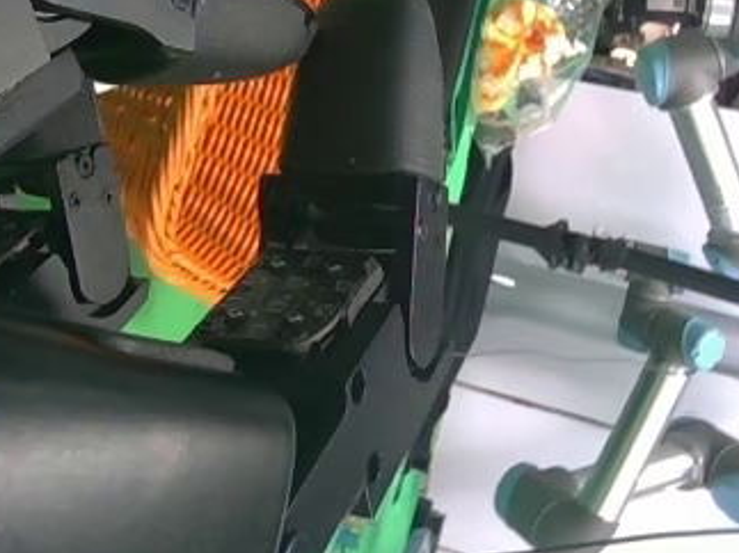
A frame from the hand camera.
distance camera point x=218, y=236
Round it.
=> 0.50 meters
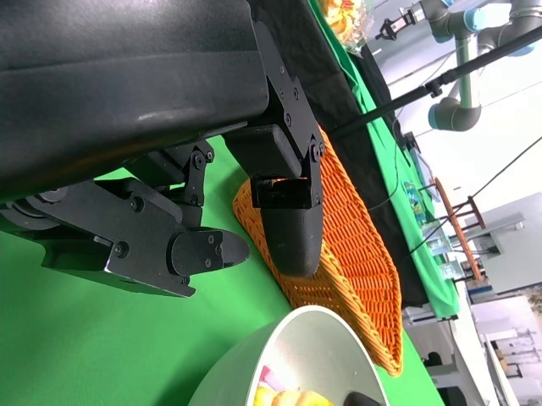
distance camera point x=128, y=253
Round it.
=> 0.10 meters
